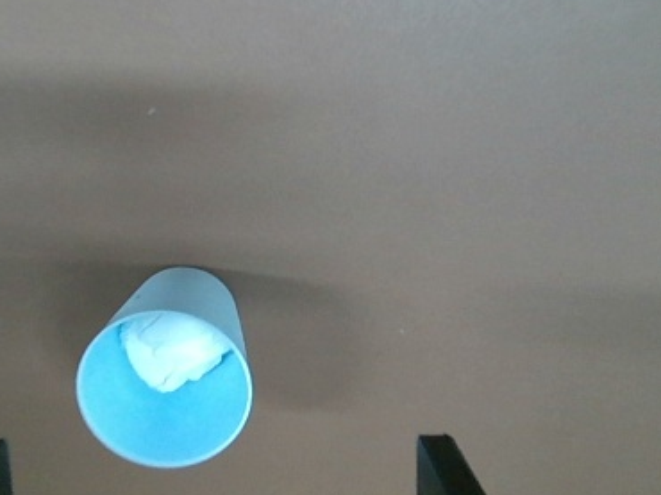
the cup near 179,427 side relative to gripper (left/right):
left
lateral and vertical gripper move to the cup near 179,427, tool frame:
0.027 metres to the left, 0.070 metres down
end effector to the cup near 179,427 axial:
0.158 metres
